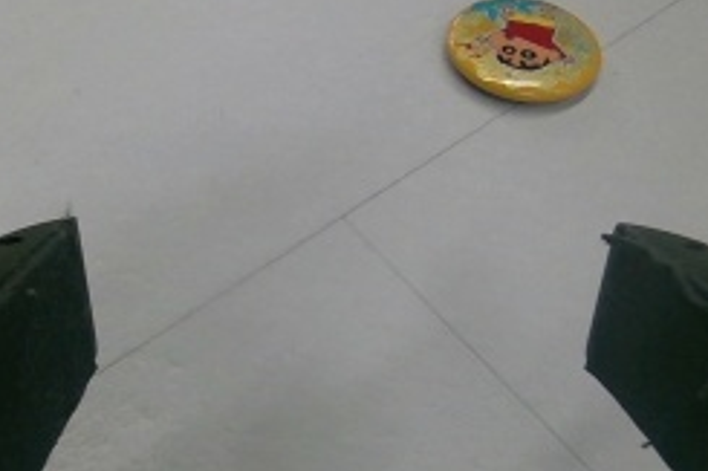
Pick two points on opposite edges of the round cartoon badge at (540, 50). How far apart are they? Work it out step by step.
Real size ≈ 4.3 cm
Endpoints: (449, 50), (599, 50)
Size in the image = 599 − 449 = 150 px
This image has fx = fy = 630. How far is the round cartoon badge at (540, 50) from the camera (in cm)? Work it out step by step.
Depth = focal length × real size / size in the image = 630 × 4.3 / 150 = 18.1 cm
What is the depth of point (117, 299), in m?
0.145
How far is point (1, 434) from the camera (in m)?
0.078
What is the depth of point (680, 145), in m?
0.166
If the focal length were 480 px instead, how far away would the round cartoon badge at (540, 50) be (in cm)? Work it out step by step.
Depth = focal length × real size / size in the image = 480 × 4.3 / 150 = 13.8 cm
